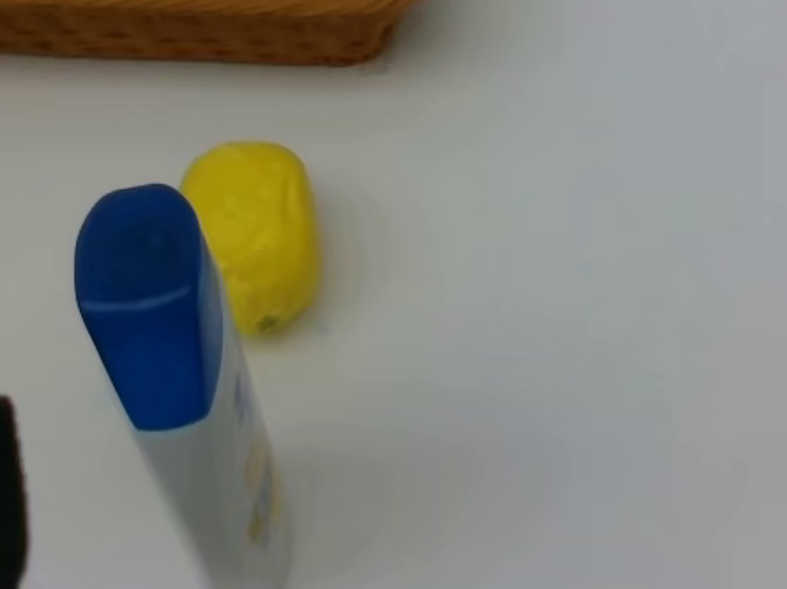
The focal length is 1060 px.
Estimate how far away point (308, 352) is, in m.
0.44
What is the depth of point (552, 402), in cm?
41.7
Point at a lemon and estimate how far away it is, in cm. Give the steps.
Position in the image: (248, 191)
Opposite edges: (228, 143), (297, 314)
Size in pixels = sqrt((297 - 228)**2 + (314 - 143)**2) = 184 px
True size ~ 7.8 cm
Distance = focal length * true size / size in pixels = 1060 * 7.8 / 184 = 44.9 cm
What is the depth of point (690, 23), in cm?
56.5
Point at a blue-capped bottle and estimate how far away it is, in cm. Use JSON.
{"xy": [147, 280], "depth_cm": 24.8}
